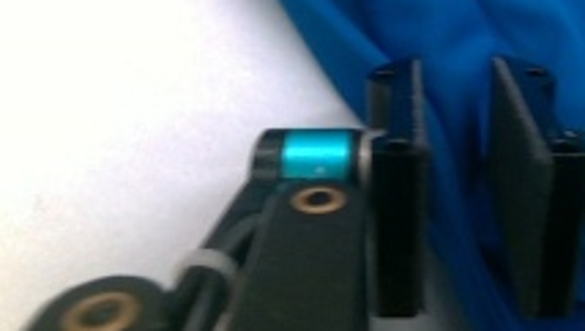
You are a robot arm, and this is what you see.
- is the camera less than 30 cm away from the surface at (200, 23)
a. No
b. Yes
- b
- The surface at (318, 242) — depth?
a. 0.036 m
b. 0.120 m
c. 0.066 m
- c
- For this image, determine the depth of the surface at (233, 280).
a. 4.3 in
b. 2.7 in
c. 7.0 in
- b
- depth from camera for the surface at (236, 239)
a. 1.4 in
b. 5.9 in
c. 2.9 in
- c
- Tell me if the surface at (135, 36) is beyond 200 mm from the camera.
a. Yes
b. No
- b
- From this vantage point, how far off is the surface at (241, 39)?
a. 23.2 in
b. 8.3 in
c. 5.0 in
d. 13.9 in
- c
